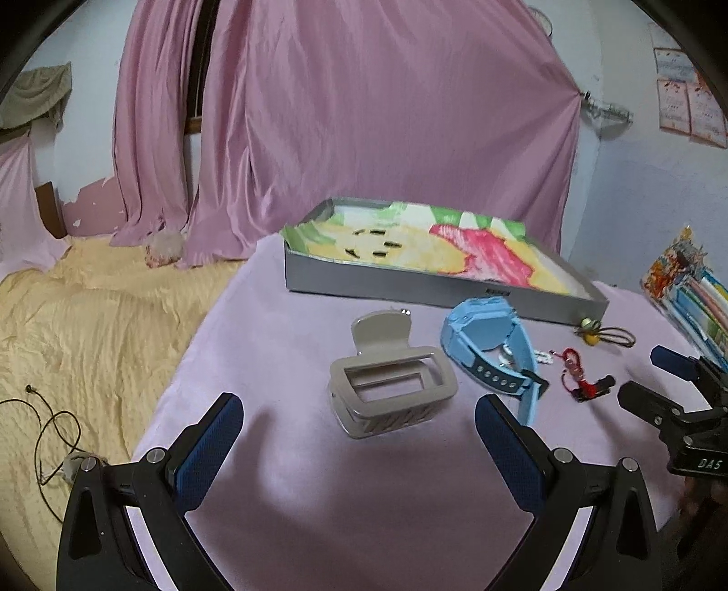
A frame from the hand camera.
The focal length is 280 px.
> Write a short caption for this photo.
A black gripper reaches over a table with a pale purple cover, where a few small objects sit in front of a grey-sided tray.
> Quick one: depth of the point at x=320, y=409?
Around 0.144 m
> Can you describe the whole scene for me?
A table with a smooth pale purple cover holds a pale grey object with an opening in it, a curved light blue band, a few small trinkets and a grey-sided tray with a colourful inside. Black gripper fingers reach in from the bottom, and part of another black device shows at the right edge. Behind the table are draped pink curtains, pale walls with papers pinned up, and a crumpled yellowish covering on the left.
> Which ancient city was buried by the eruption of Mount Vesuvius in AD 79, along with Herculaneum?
Pompeii was buried by the eruption of Mount Vesuvius in AD 79.
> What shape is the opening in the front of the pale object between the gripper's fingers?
A rounded rectangle
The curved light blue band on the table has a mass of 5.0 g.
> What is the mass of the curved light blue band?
The curved light blue band has a mass of 5.0 g.
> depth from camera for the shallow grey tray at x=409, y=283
Around 0.221 m
